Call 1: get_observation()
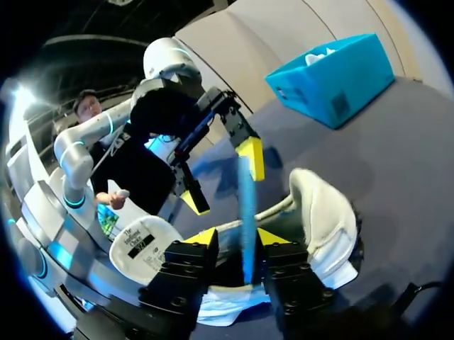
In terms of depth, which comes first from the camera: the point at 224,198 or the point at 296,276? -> The point at 296,276
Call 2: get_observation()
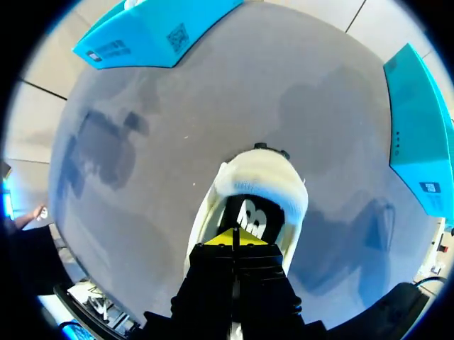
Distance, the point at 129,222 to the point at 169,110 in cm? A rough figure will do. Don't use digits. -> Eighteen centimetres
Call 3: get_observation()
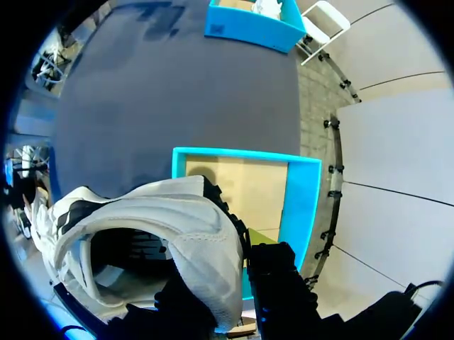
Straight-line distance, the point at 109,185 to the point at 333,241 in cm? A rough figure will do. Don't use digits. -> Two hundred thirteen centimetres
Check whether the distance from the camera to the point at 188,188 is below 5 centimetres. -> No
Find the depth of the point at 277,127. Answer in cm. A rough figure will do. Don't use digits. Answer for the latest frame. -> Forty-one centimetres
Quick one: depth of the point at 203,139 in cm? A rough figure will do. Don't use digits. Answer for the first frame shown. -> One hundred ninety-five centimetres
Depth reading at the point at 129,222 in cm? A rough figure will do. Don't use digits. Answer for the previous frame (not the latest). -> Eighteen centimetres
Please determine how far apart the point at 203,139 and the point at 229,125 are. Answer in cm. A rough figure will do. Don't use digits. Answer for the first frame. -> One hundred eighty-nine centimetres
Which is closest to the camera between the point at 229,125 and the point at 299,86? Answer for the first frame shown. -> The point at 229,125
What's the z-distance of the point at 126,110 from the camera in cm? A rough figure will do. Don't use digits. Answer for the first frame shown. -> Forty-four centimetres
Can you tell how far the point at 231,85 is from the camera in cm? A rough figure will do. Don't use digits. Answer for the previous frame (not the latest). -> Eighteen centimetres
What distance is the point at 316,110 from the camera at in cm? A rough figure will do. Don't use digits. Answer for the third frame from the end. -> Twenty-eight centimetres
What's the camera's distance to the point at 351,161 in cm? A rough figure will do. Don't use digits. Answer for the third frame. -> One hundred twenty-three centimetres
